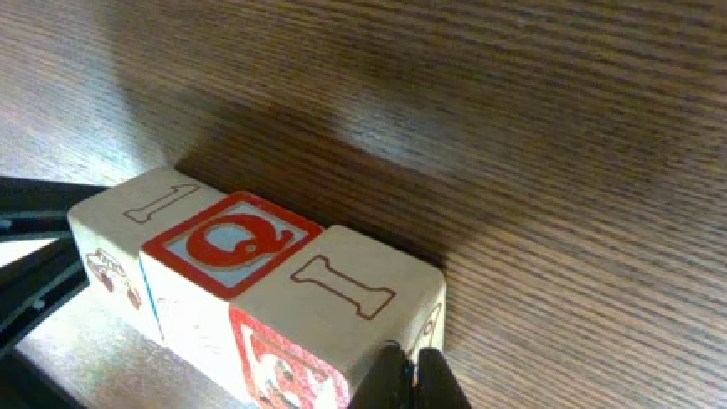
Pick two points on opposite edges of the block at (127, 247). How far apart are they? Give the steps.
Real span ≈ 3.5 cm
Edge pixels: (108, 294), (162, 167)
Span in pixels = √((162 − 108)² + (294 − 167)²) = 138 px
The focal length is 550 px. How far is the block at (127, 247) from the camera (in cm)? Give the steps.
Distance = focal length × real span / span in pixels = 550 × 3.5 / 138 = 13.9 cm
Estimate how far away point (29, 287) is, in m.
0.140
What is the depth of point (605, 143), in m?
0.083
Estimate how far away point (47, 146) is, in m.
0.197
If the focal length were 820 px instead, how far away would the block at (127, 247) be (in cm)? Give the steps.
Distance = focal length × real span / span in pixels = 820 × 3.5 / 138 = 20.8 cm
